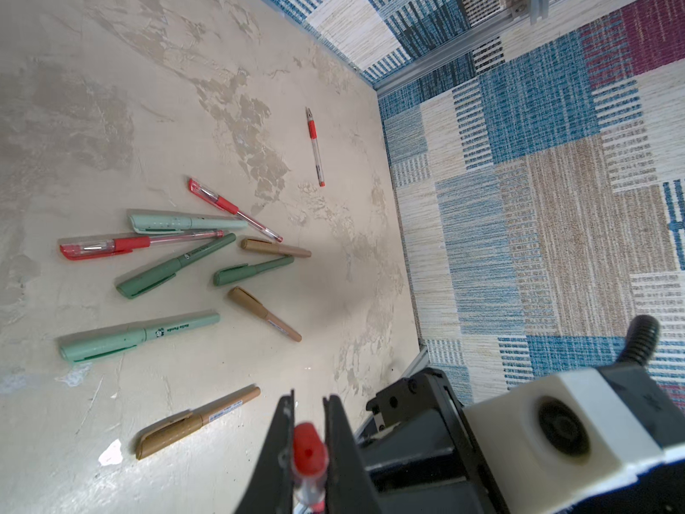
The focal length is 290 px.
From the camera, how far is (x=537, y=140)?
710 mm

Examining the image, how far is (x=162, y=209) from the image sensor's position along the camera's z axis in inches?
10.94

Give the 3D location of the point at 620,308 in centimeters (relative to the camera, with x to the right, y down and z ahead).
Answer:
(57.1, 9.8, 67.2)

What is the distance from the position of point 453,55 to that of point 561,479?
888 millimetres

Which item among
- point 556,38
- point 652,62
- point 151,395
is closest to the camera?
point 151,395

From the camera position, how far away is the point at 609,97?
644mm

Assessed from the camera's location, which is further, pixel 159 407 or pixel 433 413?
pixel 159 407

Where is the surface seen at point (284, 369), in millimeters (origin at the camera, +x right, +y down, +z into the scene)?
(-82, 144, 396)

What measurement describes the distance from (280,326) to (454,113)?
2.329ft

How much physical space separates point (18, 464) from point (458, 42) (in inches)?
39.42

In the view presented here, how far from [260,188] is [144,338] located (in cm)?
23.3

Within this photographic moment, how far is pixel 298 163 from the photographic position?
0.48 m

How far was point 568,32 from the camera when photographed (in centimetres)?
66.4

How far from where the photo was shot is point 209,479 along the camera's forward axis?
0.949 feet

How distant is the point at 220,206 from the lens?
334mm

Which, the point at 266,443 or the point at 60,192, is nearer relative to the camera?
the point at 266,443

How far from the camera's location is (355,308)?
579 mm
